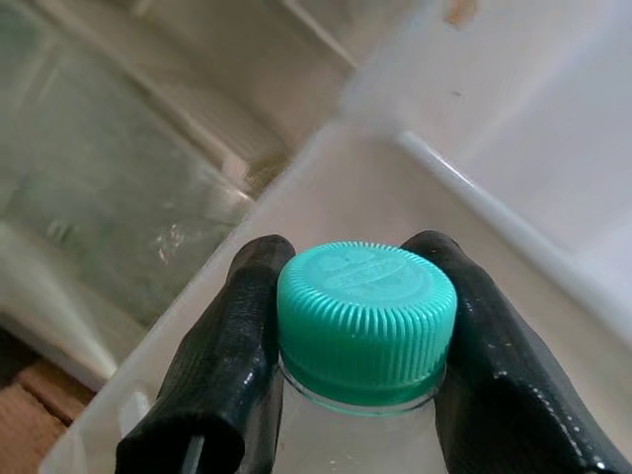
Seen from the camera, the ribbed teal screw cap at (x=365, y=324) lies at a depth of 5.8cm.
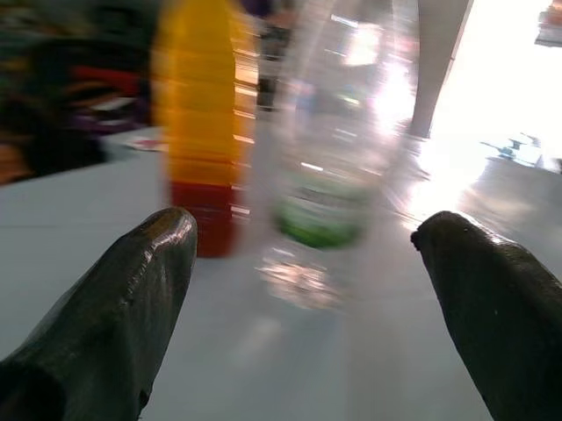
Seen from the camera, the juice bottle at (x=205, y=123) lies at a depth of 21.7cm.
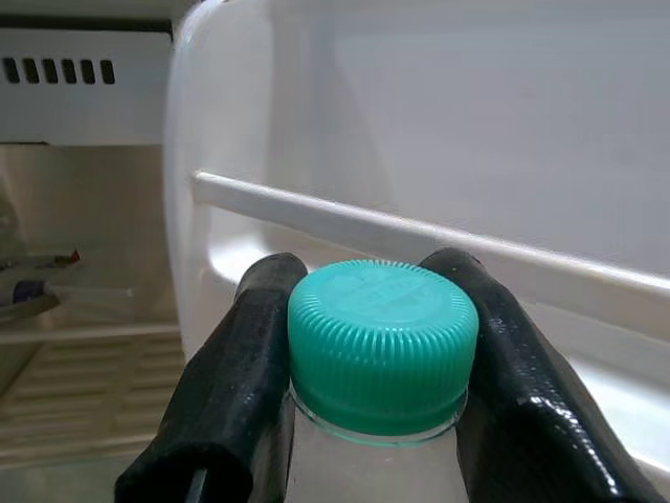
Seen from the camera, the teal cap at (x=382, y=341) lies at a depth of 5.9cm.
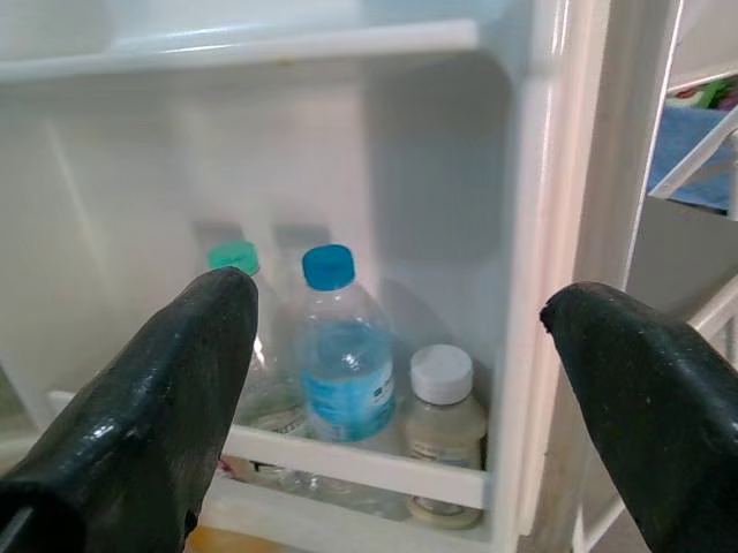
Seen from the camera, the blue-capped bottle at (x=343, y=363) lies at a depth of 28.0cm.
